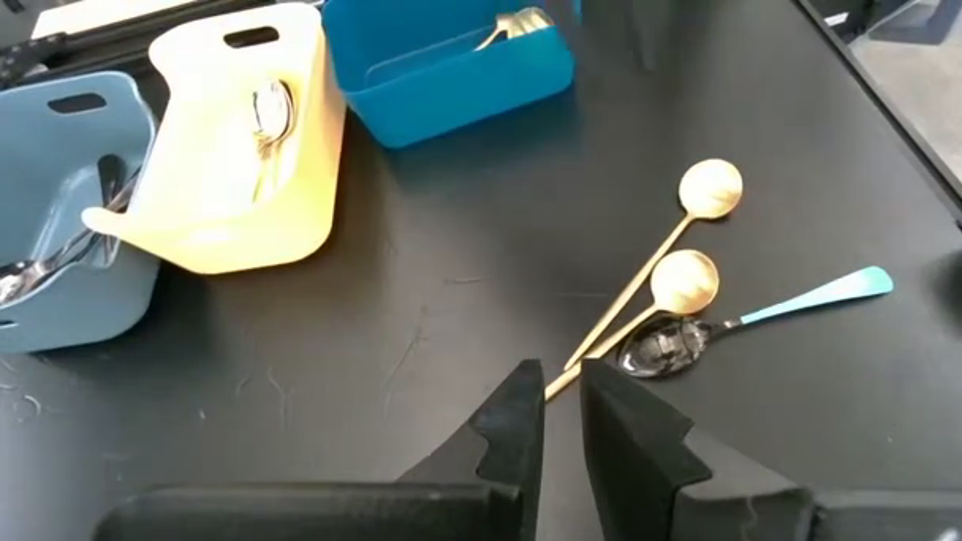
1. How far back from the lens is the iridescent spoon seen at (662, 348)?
Looks like 11.9 in.
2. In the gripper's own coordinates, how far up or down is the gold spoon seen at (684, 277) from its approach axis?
It's 1.7 in down in the gripper's frame.
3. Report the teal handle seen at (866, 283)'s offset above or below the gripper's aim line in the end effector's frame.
You'd move 1.7 in down.
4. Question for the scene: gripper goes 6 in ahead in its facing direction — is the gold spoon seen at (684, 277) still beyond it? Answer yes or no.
yes
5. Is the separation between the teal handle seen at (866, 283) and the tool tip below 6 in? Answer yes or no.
no
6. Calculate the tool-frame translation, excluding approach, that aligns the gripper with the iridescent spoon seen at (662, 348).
Shift 3.1 in right and 3.2 in down.
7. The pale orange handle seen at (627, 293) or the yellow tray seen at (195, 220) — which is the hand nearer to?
Looks like the pale orange handle.
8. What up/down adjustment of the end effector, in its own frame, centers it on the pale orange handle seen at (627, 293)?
You'd move 2.3 in down.
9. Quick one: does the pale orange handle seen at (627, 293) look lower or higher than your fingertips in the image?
In the image, the pale orange handle seen at (627, 293) appears higher than the fingertips.
